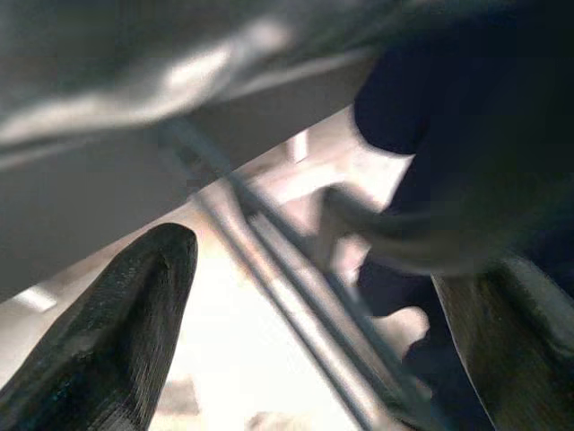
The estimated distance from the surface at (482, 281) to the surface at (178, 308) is 2.7 inches.
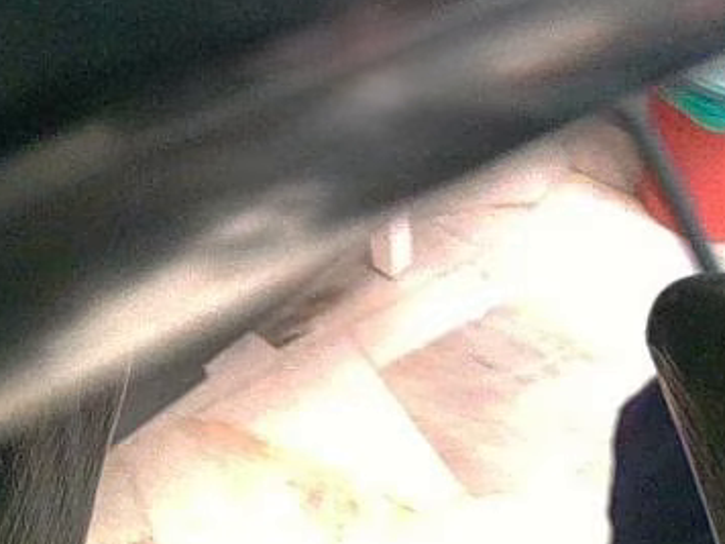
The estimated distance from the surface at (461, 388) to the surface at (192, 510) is 13.4 inches.
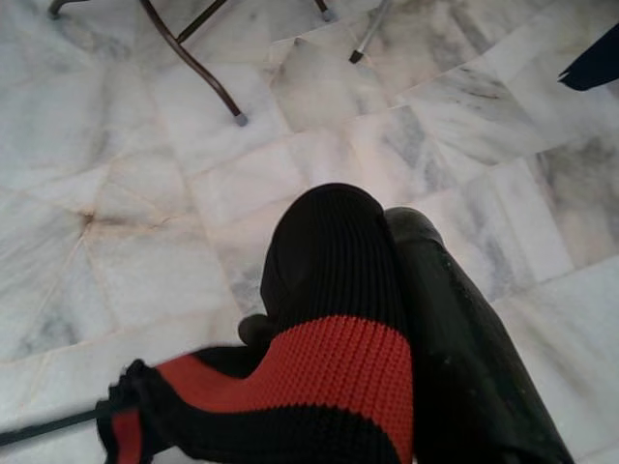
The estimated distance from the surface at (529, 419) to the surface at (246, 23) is 47.7 inches.
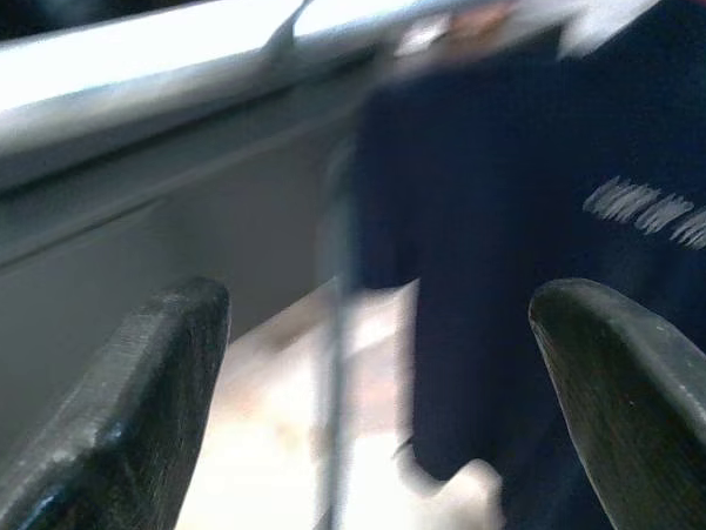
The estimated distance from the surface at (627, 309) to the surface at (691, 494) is 1.1 inches.
